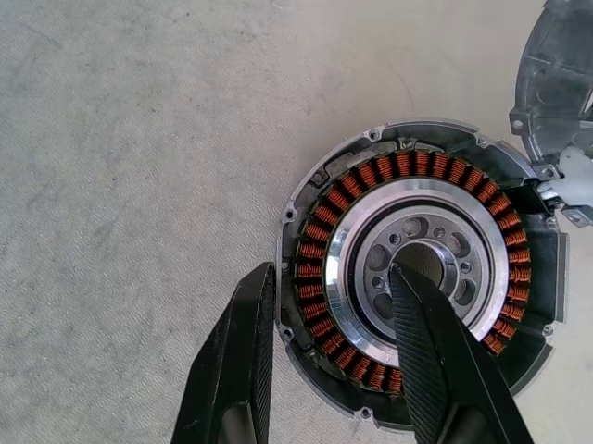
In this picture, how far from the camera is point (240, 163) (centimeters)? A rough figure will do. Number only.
13
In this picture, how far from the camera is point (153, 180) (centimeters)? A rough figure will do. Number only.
12
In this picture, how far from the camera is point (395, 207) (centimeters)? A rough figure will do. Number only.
10
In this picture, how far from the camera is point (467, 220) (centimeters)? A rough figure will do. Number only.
11
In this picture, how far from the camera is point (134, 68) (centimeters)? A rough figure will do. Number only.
12
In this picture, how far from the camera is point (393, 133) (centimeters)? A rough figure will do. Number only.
11
